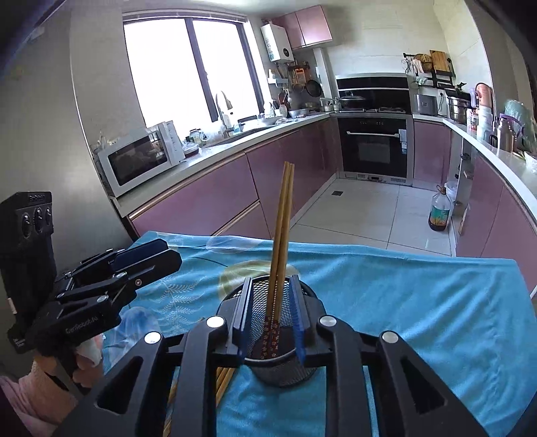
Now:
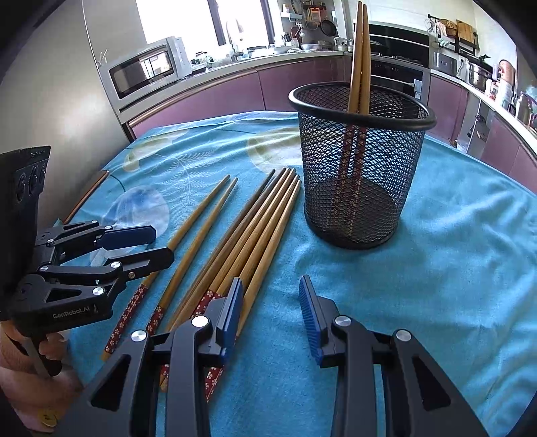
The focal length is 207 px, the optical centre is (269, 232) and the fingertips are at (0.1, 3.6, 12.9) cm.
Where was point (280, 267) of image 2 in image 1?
[230, 395]
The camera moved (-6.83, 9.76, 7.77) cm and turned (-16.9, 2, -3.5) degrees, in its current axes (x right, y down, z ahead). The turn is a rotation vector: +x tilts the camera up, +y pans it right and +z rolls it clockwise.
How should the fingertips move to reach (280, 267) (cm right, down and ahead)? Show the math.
Same point in image 1: (230, 395)
Lens distortion: too large to triangulate
Estimated depth ≈ 14.3 cm
Right of the camera = (x - centre x) · depth / focal length = (280 - 269) · 14.3 / 207 = 0.8 cm
Down from the camera = (y - centre y) · depth / focal length = (267 - 232) · 14.3 / 207 = 2.4 cm
From the fingertips = (right, down, depth) - fingertips = (0.8, 2.4, 14.3) - (0.1, 3.6, 12.9) = (0.7, -1.2, 1.4) cm
Is that point where the fingertips would close? no
